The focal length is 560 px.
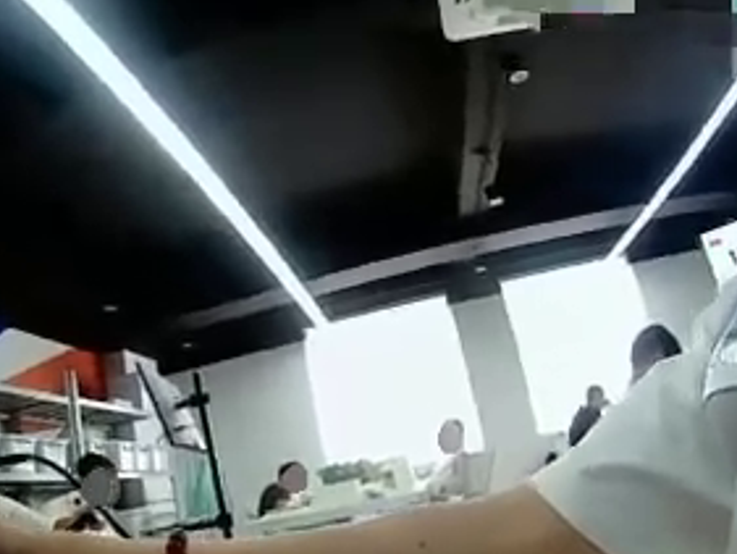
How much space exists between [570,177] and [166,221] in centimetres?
339.6

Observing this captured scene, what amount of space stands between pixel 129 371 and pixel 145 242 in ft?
5.494

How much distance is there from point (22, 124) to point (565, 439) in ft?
18.513

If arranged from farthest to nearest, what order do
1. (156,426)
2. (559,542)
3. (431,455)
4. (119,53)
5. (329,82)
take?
(431,455) → (156,426) → (329,82) → (119,53) → (559,542)

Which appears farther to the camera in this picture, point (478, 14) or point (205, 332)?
point (205, 332)

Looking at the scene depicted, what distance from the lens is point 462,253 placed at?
17.853 ft

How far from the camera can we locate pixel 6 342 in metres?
3.699

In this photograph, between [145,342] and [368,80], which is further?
[145,342]

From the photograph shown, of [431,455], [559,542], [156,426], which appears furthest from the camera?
[431,455]

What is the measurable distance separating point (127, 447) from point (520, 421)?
407.2 cm

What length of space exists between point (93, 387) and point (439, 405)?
3620 millimetres

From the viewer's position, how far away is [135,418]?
14.331 feet

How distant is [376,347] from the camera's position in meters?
6.287

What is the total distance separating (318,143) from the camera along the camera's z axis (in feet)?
11.662

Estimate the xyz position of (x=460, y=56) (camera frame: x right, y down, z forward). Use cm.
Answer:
(57.7, -129.4, 305.0)

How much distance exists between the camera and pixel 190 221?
3.819 metres

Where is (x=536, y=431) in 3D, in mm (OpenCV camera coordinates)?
(1890, 1582, 5753)

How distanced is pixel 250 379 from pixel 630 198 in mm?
4710

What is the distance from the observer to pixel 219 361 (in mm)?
6387

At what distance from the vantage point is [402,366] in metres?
6.177

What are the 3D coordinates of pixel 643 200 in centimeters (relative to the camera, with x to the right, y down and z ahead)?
(288.1, -92.0, 527.3)

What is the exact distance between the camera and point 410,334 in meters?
6.305

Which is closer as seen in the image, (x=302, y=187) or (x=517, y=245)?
(x=302, y=187)
